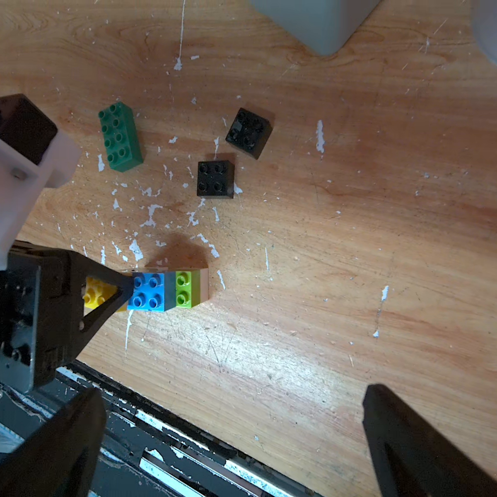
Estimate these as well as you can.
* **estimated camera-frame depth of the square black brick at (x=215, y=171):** 26.7 centimeters
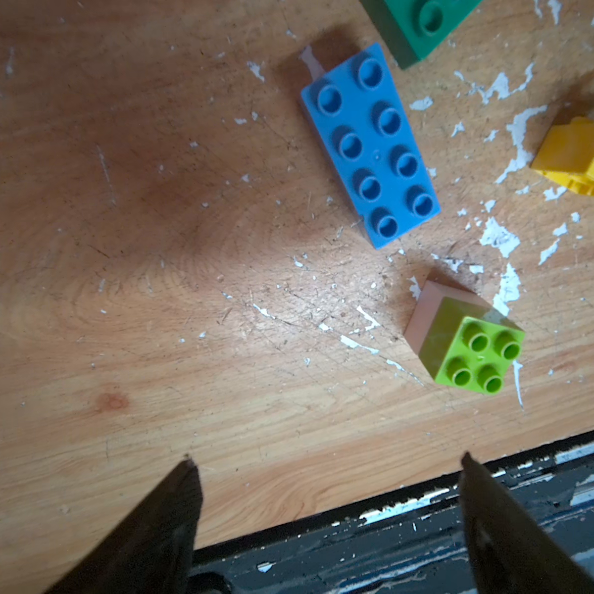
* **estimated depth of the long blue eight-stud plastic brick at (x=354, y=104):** 12.0 centimeters
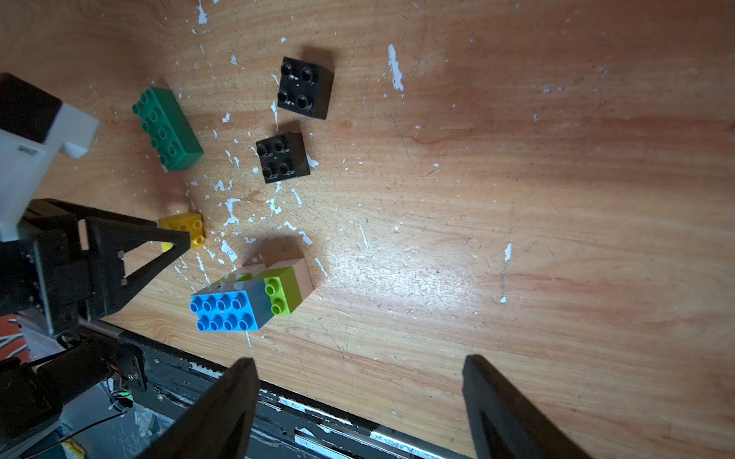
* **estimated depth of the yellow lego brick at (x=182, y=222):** 25.8 centimeters
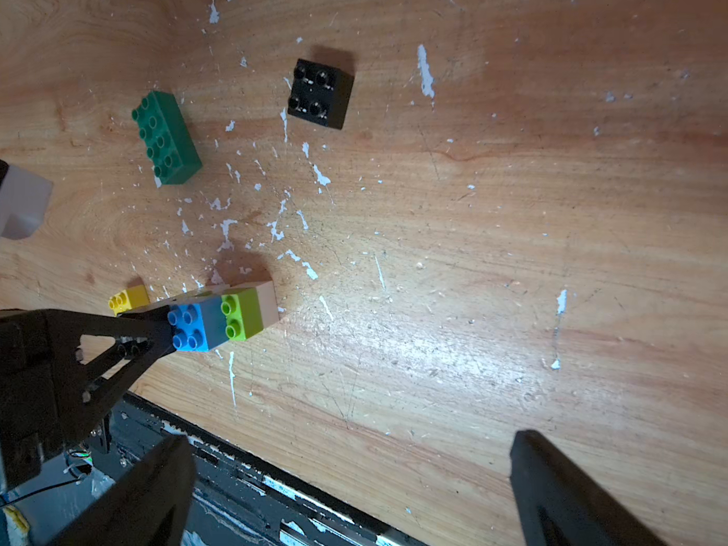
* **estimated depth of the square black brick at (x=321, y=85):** 20.8 centimeters
